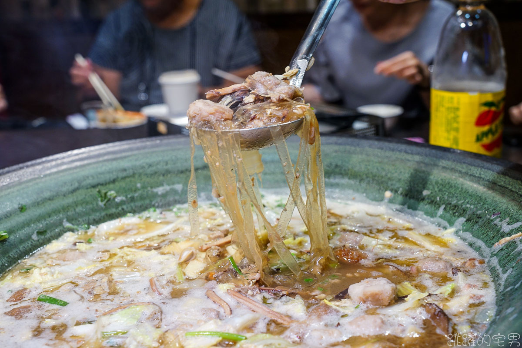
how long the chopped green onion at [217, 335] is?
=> Based on the photo, the length of the chopped green onion at [217, 335] is estimated at 0.053 m.
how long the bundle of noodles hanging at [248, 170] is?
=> Based on the photo, the length of the bundle of noodles hanging at [248, 170] is estimated at 0.199 m.
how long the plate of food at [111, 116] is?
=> Based on the photo, the length of the plate of food at [111, 116] is estimated at 0.109 m.
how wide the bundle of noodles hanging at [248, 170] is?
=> Width-wise, the bundle of noodles hanging at [248, 170] comes in at 0.131 m.
